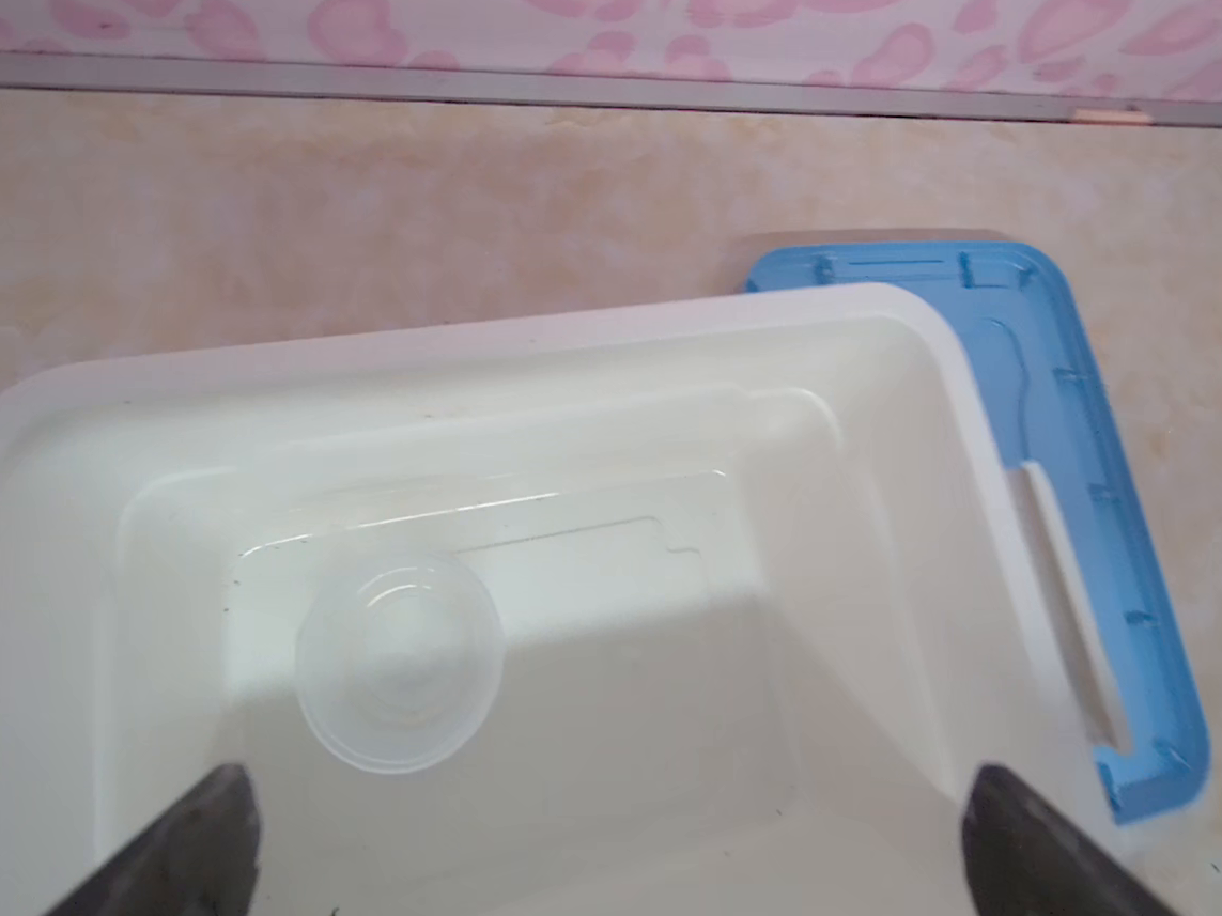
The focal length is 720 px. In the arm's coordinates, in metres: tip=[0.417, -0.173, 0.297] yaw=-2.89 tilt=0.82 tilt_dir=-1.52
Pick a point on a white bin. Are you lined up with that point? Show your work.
White bin: at (712, 483)
Going straight down, the gripper lands at: (473, 701)
Offset right in the image ≈ 0.130 m
Offset up in the image ≈ 0.107 m
Image right, in the arm's axes = (cos(yaw), sin(yaw)) = (cos(-2.89), sin(-2.89)) = (-0.969, -0.249)
Image up, in the arm's axes = (-sin(yaw), cos(yaw)) = (0.249, -0.969)
Move = offset right × image right + offset up × image up = 0.130 × (-0.969, -0.249) + 0.107 × (0.249, -0.969) = (-0.099, -0.136) m
Goal = tip + move = (0.417, -0.173) + (-0.099, -0.136) = (0.318, -0.309) m
Distance to move = √((-0.099)² + (-0.136)²) = 0.168 m
Lined up (within 0.02 m)? 0.168 ≥ 0.02, so no
